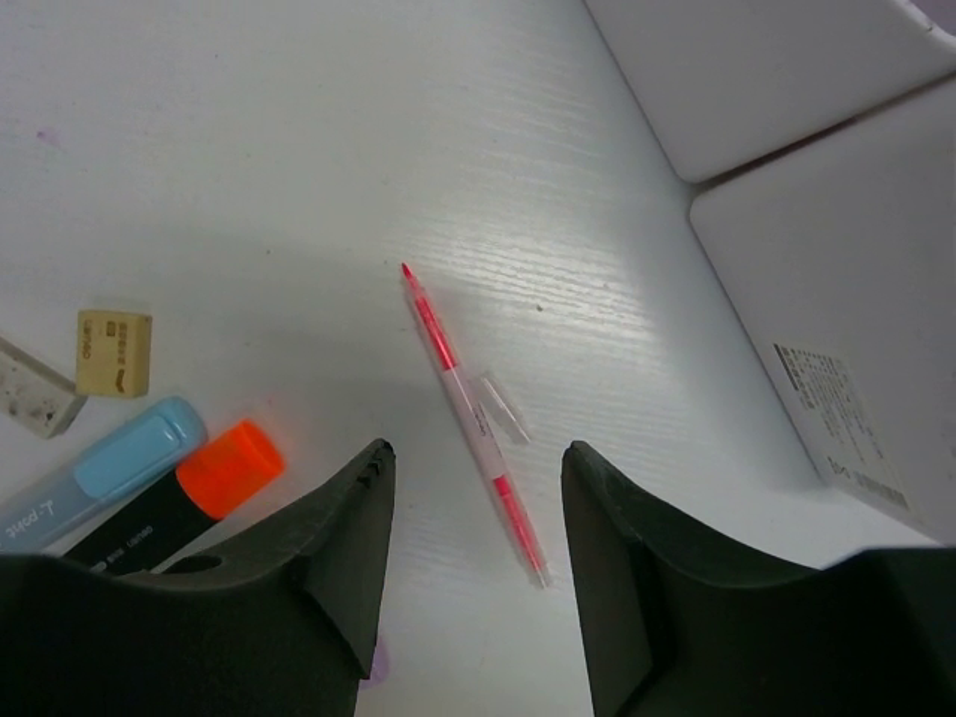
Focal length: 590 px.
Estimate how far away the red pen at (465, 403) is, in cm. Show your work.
Actual span ≈ 14.5 cm
Opposite edges: (405, 264), (543, 585)
Span in the image = √((543 - 405)² + (585 - 264)²) = 349 px
Depth = focal length · actual span / span in the image = 590 · 14.5 / 349 = 24.5 cm
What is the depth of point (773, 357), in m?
0.232
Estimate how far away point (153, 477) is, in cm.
22.5
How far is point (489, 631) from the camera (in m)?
0.249
